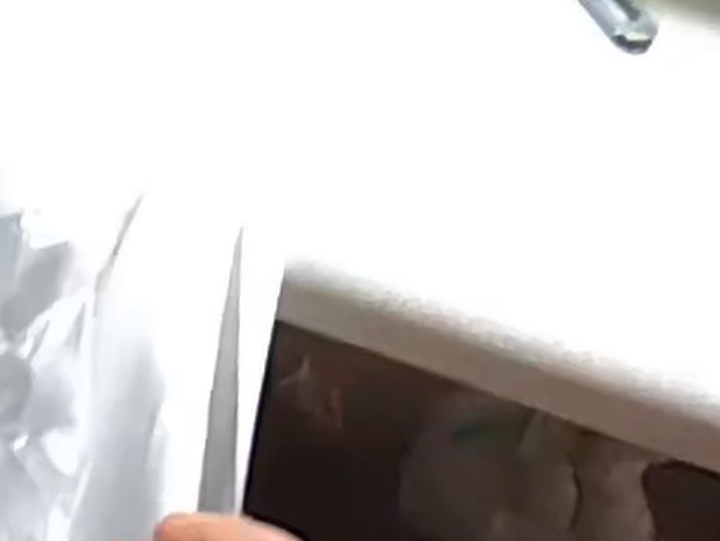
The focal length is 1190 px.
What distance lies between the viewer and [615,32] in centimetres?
48.6

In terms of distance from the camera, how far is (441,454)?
62.9 cm

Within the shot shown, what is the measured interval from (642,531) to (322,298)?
0.768ft

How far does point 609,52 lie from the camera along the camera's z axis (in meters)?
0.483

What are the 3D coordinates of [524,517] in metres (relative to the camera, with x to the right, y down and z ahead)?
(0.067, 0.107, 0.575)

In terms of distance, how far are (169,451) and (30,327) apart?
0.274 ft

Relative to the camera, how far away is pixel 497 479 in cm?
58.8

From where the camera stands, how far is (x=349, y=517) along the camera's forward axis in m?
0.877

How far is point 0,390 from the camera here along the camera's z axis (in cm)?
32.4

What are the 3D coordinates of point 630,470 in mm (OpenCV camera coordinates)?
(111, 84, 576)

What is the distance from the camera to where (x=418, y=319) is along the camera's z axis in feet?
1.365

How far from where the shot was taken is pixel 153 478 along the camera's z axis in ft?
1.273

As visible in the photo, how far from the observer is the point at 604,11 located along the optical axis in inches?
19.31

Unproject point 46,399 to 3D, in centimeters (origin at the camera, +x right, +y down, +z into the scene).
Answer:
(-8.9, 3.7, 33.3)
